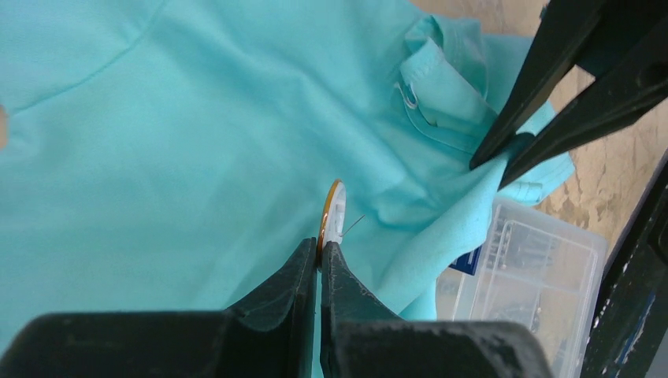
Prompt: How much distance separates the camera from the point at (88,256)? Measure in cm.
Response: 16.1 centimetres.

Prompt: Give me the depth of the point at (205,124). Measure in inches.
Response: 7.1 inches.

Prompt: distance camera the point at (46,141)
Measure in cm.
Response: 15.1 centimetres.

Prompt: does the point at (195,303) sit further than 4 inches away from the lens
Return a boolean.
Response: True

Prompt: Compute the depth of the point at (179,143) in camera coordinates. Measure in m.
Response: 0.175 metres.

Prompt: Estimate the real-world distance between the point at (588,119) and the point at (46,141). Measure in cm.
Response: 23.5 centimetres.

